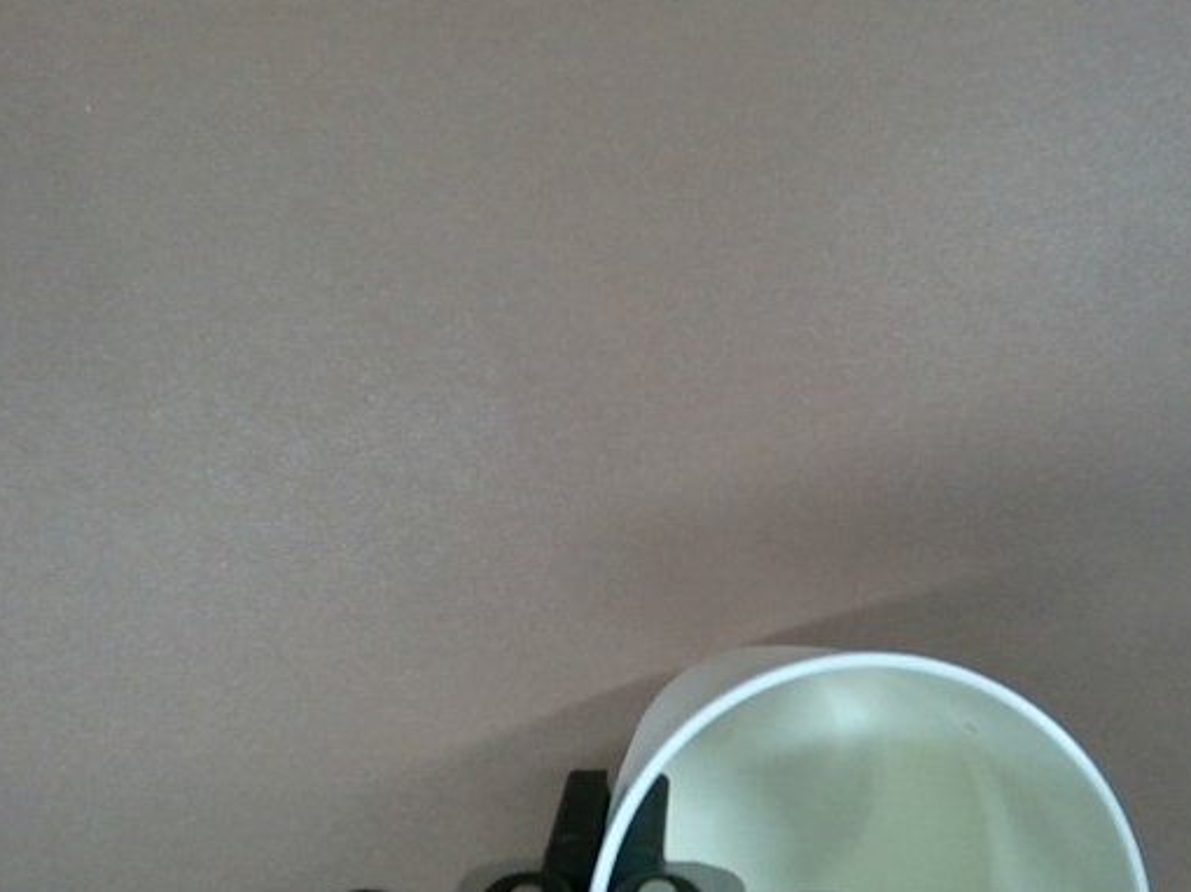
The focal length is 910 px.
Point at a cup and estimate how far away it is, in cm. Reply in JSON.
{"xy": [893, 785], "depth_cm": 19.0}
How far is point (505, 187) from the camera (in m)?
0.219
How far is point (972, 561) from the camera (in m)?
0.225
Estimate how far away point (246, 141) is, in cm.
21.6
